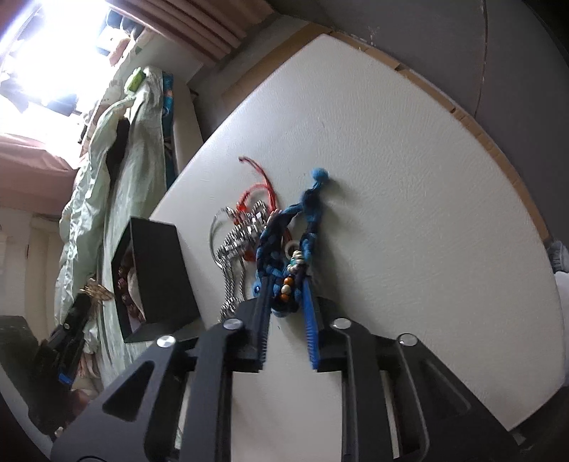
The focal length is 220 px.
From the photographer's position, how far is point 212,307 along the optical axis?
18.6 centimetres

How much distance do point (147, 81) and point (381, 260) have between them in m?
1.288

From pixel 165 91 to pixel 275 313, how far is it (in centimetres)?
123.3

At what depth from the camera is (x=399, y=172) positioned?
113 mm

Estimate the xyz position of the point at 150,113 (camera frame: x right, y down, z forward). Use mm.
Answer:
(-535, -457, 663)

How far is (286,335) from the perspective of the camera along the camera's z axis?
0.141m

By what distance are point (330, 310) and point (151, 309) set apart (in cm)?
15.9

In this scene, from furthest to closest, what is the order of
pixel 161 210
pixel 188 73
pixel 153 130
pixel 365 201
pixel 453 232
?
1. pixel 188 73
2. pixel 153 130
3. pixel 161 210
4. pixel 365 201
5. pixel 453 232

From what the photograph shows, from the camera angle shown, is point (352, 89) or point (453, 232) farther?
point (352, 89)

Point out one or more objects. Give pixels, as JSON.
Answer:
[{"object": "red cord", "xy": [266, 186]}, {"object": "blue braided bracelet", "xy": [285, 235]}]

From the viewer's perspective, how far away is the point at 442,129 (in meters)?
0.097

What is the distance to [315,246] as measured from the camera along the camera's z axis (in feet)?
0.452

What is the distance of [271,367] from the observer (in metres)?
0.142

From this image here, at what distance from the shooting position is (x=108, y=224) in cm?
50.5

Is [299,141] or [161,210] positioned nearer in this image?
[299,141]

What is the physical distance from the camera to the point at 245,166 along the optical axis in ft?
0.613

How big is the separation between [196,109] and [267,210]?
4.490 feet

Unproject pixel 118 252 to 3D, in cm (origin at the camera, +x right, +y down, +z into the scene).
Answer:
(-22.3, 3.2, 22.8)
